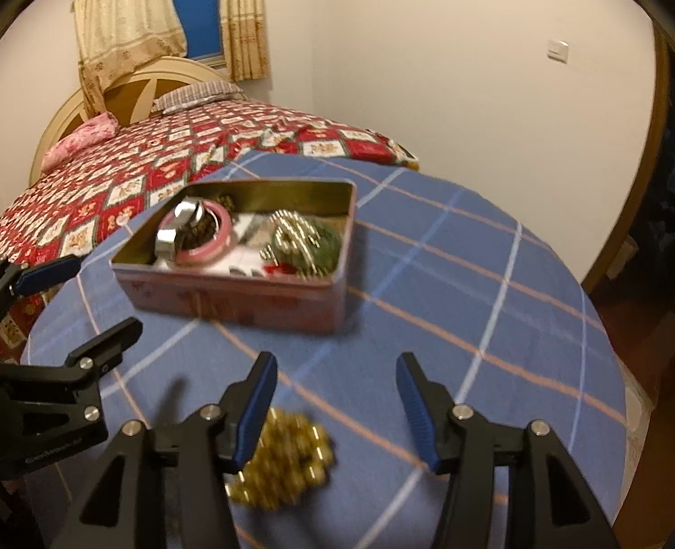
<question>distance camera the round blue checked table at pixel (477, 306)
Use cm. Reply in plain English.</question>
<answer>Close to 20.3 centimeters.</answer>
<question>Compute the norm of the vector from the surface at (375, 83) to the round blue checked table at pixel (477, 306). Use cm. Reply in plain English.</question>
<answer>I get 180.3 centimeters.</answer>
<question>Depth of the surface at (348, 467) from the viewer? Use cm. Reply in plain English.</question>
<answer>Estimated at 12.0 centimeters.</answer>
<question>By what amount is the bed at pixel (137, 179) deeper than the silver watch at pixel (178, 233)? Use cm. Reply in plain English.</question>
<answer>19.9 centimeters farther.</answer>
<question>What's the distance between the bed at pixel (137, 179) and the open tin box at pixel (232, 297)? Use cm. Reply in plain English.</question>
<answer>The distance is about 44.5 centimeters.</answer>
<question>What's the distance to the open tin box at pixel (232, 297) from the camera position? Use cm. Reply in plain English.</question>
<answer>Around 17.1 centimeters.</answer>
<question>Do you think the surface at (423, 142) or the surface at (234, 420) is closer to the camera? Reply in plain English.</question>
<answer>Closer: the surface at (234, 420)</answer>
